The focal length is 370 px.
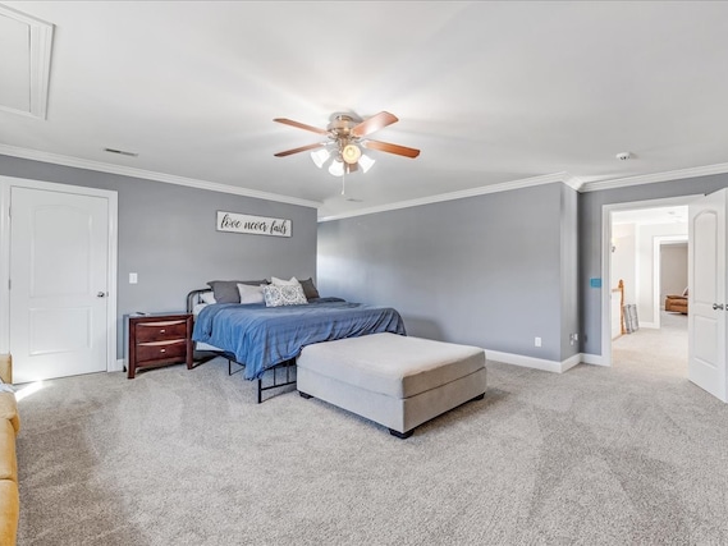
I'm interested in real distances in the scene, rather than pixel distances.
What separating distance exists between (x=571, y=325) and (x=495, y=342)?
941mm

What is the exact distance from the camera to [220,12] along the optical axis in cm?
174

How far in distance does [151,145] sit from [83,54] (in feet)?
5.04

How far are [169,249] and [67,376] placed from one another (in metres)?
1.76

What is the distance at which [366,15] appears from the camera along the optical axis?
1.74m

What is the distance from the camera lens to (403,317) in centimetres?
623

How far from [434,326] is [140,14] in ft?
16.4

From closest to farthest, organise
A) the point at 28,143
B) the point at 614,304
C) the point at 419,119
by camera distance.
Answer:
the point at 419,119 < the point at 28,143 < the point at 614,304

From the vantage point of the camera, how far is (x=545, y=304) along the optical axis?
14.9ft

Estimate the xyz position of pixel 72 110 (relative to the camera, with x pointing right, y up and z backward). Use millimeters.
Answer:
(-2198, 1225, -2808)

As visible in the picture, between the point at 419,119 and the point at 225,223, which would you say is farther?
the point at 225,223

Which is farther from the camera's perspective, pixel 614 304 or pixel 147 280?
pixel 614 304

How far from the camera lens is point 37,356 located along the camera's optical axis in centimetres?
390

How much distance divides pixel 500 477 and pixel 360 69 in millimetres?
2515

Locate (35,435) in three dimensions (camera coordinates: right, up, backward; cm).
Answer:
(-232, -115, -263)

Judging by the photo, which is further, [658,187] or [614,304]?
[614,304]

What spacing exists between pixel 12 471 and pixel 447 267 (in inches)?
195

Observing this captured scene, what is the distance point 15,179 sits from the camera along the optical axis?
3.76m

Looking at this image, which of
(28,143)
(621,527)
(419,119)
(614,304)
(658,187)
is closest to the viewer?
(621,527)

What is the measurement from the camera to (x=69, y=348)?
4.09m

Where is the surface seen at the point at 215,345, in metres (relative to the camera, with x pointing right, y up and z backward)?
(-1.61, -0.80, -4.05)

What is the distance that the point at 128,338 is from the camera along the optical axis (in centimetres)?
408

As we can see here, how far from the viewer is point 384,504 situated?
191 centimetres
